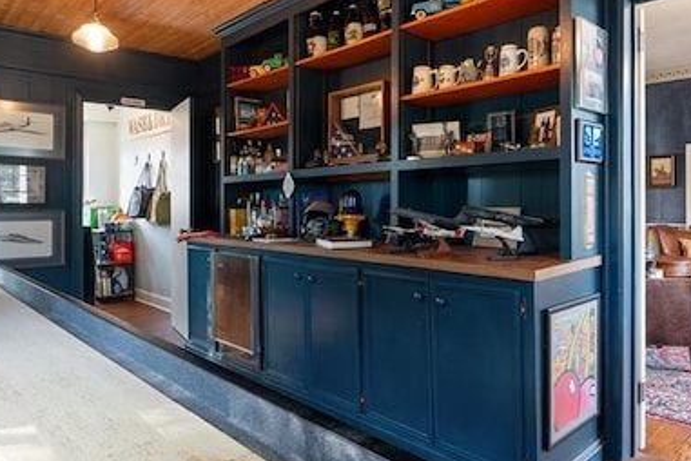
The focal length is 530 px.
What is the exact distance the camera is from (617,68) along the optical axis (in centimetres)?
227

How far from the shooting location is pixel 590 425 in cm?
233

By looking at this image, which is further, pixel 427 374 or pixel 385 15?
pixel 385 15

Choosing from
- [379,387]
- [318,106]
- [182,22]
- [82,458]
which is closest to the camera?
[82,458]

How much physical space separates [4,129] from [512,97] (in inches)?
174

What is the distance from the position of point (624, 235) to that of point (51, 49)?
509cm

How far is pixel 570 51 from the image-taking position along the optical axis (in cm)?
209

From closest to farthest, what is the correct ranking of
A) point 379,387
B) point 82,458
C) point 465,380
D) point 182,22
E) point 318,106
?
point 82,458, point 465,380, point 379,387, point 318,106, point 182,22

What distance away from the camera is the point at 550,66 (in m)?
2.22

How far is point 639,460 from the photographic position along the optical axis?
241 centimetres

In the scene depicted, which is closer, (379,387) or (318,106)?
(379,387)

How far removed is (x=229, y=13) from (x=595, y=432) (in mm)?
3855

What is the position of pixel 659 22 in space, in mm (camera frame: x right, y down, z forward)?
(3029, -2002, 4652)

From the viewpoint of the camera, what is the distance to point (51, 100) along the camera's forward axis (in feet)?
16.9

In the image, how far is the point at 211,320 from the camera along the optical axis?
4152 millimetres

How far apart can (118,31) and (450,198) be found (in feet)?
11.5

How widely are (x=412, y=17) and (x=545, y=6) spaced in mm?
719

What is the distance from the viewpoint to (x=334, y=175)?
3.52 metres

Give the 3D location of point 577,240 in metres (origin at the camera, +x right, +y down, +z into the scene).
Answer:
(1.01, 0.04, 2.20)

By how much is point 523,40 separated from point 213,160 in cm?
394

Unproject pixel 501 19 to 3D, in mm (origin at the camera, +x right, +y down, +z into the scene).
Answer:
(828, -1117, 2646)

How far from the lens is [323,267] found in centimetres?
298

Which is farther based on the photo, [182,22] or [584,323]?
[182,22]
